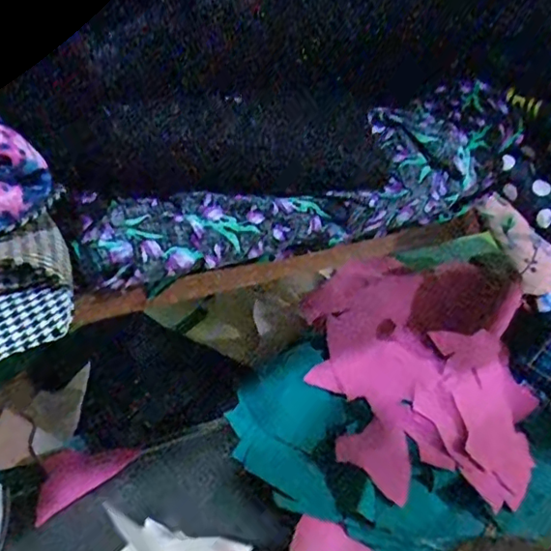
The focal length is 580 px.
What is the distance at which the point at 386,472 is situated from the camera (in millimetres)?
451

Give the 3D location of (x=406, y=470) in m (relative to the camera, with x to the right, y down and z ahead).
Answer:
(0.104, 0.155, 0.458)

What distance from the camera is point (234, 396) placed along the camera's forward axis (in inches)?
19.98

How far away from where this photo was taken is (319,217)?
8.84 inches

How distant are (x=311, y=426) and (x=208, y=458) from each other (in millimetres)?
93

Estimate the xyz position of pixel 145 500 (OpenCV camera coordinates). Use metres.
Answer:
(-0.094, 0.163, 0.418)

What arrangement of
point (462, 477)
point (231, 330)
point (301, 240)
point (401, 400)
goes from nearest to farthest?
point (301, 240)
point (462, 477)
point (401, 400)
point (231, 330)

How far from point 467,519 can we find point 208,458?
20.5 centimetres

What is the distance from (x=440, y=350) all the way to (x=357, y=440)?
143 mm

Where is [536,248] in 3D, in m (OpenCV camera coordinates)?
(0.139, -0.014, 0.306)

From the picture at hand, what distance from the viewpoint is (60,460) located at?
0.444m

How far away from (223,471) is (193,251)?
0.280m

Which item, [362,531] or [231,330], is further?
[231,330]

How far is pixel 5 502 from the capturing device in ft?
1.292

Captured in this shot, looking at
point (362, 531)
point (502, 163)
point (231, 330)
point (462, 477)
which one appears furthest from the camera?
point (231, 330)

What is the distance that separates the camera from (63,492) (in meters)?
0.411

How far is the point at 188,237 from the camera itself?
0.205 meters

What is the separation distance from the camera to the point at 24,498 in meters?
0.405

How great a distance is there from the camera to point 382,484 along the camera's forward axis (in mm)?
445

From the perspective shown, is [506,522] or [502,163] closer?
[502,163]

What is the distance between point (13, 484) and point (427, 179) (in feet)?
1.199

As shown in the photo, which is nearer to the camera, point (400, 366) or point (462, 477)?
point (462, 477)

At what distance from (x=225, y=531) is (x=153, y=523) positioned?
51 millimetres
